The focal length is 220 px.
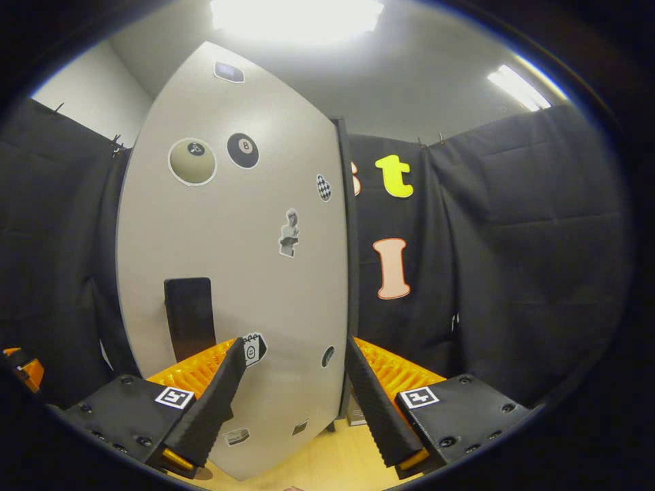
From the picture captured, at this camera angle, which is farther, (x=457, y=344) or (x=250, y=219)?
(x=457, y=344)

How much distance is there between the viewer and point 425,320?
2.887 ft

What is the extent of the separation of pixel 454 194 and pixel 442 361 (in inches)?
35.03

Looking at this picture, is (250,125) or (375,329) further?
(375,329)

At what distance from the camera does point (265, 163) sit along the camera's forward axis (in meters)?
0.218

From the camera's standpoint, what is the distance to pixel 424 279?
35.55 inches

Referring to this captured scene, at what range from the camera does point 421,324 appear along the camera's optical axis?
0.881m

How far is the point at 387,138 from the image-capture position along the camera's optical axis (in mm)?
1026

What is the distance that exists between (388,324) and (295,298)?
755 mm

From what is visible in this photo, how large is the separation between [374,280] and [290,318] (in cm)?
67.5

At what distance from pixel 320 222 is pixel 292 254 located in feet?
0.267

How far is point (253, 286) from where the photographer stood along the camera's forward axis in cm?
19.4

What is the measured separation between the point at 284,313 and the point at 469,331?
34.80 inches

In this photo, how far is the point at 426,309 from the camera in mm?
886

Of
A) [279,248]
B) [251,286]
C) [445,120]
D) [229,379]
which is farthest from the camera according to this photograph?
[445,120]

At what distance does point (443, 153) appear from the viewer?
0.915 m

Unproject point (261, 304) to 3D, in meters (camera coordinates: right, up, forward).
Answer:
(-0.064, -0.067, 0.202)

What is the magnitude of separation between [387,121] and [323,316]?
1244 mm

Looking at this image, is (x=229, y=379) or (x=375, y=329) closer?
(x=229, y=379)

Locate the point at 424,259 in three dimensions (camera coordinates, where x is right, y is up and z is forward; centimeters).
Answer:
(43.9, -6.8, 92.0)

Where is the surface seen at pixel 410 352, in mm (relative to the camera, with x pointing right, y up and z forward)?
(413, -565, 870)

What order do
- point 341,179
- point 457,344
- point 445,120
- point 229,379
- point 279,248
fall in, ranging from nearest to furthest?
point 229,379 → point 279,248 → point 341,179 → point 457,344 → point 445,120

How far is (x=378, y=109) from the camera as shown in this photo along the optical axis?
1.060 meters
